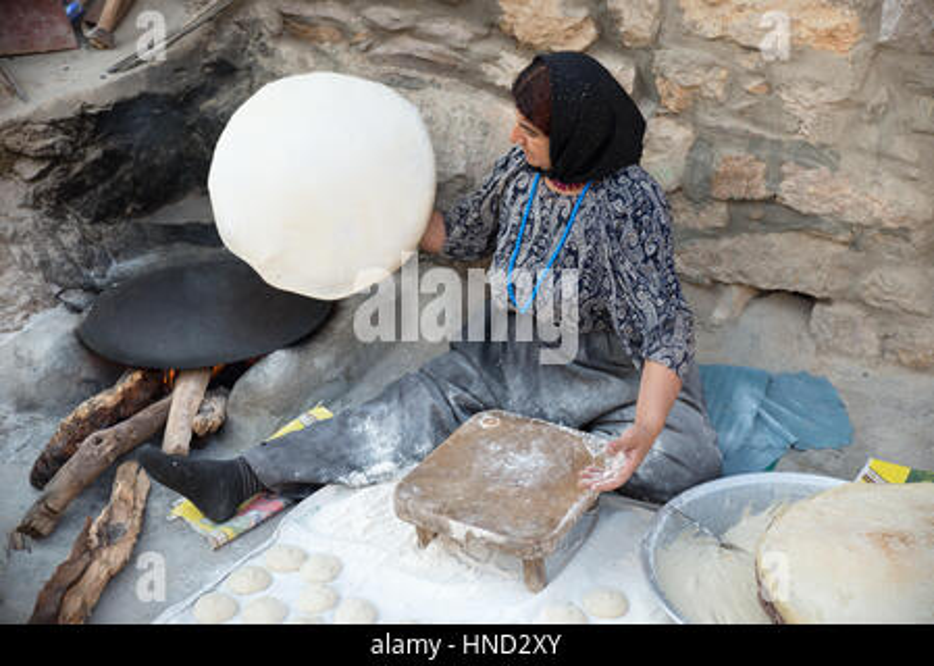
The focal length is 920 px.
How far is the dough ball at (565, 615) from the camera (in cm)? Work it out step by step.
Opposite edges: (538, 619), (587, 619)
Actual size ≈ 10.1 cm
Apparent size = 587 - 538 = 49 px
Depth = focal length · actual size / apparent size = 920 · 10.1 / 49 = 189.6 cm
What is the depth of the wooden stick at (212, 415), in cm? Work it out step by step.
Opposite edges: (225, 388), (200, 437)
Actual size ≈ 15.4 cm
Apparent size = √((225 - 200)² + (437 - 388)²) = 55 px
Depth = focal length · actual size / apparent size = 920 · 15.4 / 55 = 257.6 cm
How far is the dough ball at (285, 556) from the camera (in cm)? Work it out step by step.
Opposite edges: (263, 558), (306, 558)
Actual size ≈ 9.6 cm
Apparent size = 306 - 263 = 43 px
Depth = focal length · actual size / apparent size = 920 · 9.6 / 43 = 205.4 cm
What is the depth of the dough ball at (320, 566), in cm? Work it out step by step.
Opposite edges: (300, 568), (341, 568)
Actual size ≈ 9.1 cm
Apparent size = 341 - 300 = 41 px
Depth = focal length · actual size / apparent size = 920 · 9.1 / 41 = 204.2 cm
